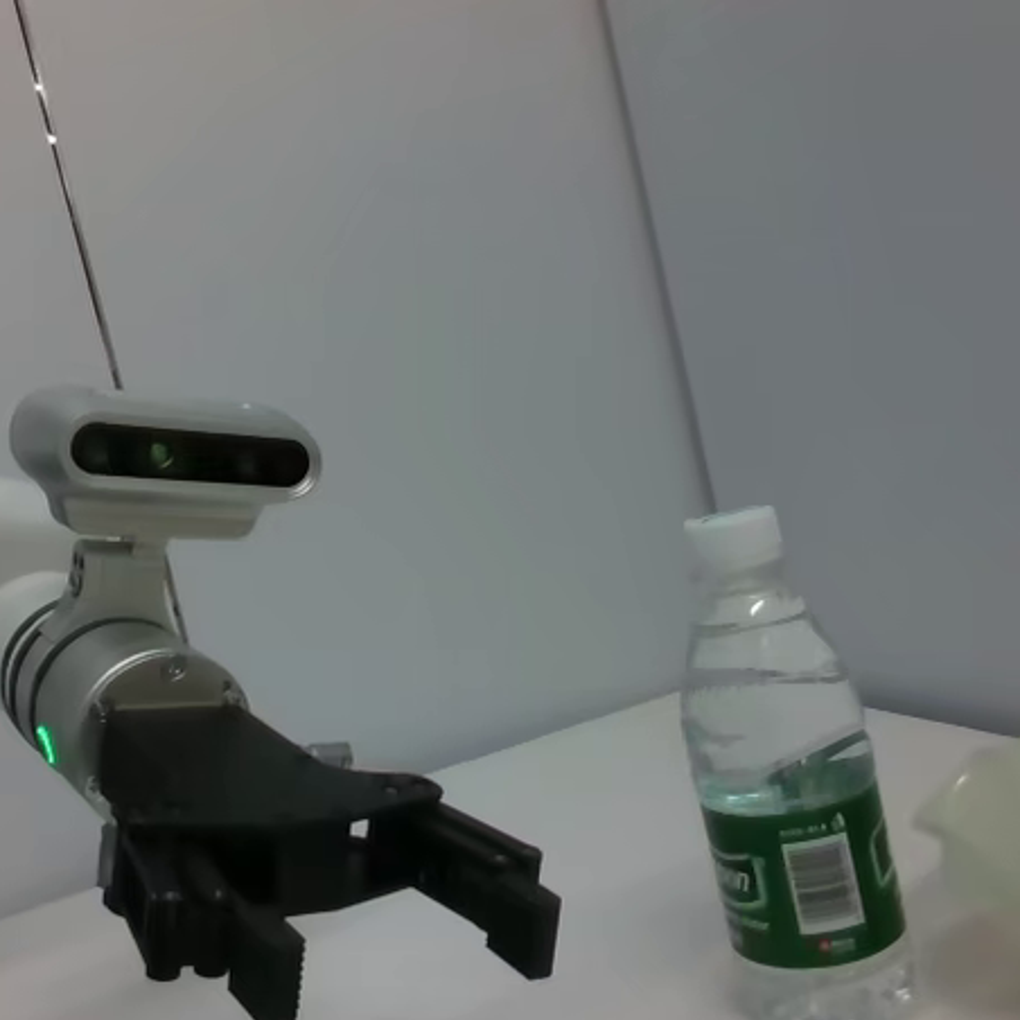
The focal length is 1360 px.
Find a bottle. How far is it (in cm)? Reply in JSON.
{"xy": [784, 768], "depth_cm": 45.0}
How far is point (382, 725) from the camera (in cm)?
90.2
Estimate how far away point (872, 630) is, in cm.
83.4
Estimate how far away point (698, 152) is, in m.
0.885
